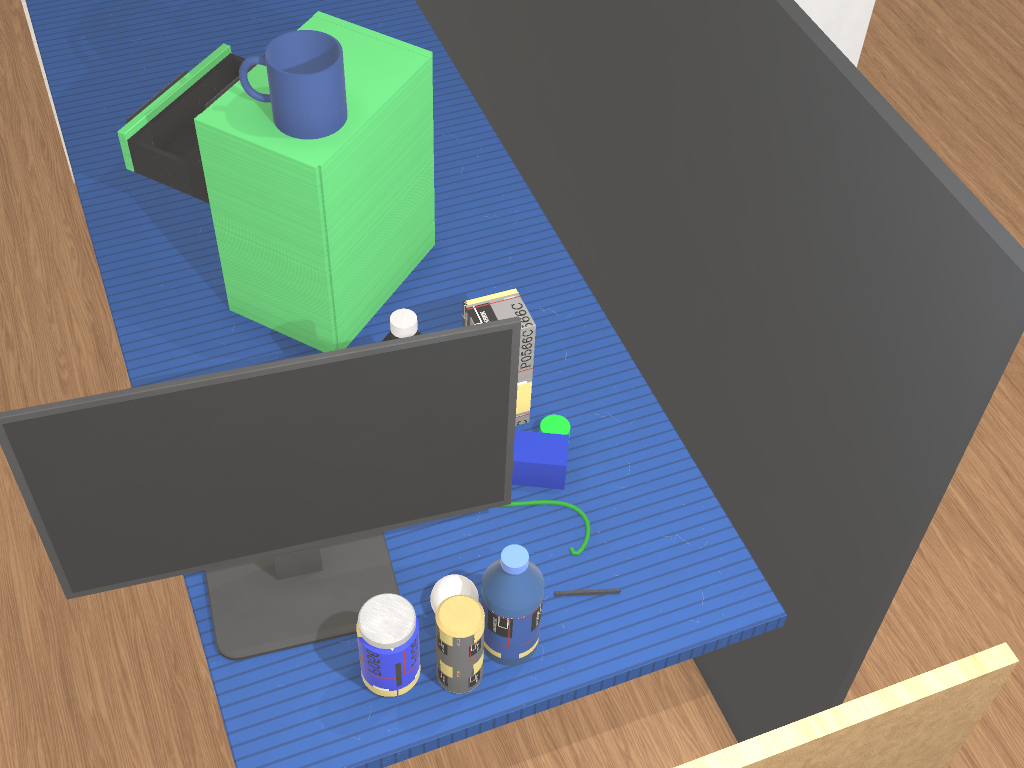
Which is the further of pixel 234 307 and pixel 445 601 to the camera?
pixel 234 307

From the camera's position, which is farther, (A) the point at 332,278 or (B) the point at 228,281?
(B) the point at 228,281

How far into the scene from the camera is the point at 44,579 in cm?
238.1

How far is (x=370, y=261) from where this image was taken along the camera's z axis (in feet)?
5.861

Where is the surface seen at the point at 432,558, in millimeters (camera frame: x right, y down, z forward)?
(-98, 214, 1604)

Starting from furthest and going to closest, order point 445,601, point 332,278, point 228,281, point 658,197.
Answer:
point 658,197 → point 228,281 → point 332,278 → point 445,601

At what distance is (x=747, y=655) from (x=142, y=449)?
1133 millimetres

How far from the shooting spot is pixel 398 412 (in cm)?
137.6

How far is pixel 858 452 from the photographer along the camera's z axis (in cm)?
157.9

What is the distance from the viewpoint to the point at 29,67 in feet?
11.058

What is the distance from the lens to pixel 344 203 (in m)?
1.651

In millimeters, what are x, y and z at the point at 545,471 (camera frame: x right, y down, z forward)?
(42, 111, 1653)

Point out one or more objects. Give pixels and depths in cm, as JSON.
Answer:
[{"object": "monitor", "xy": [272, 477], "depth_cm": 139.9}]

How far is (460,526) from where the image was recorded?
5.368 ft

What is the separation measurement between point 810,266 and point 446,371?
0.498 meters

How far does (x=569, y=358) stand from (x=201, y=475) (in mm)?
629

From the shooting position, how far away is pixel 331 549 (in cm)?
159.6

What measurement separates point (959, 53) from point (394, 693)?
2.776m
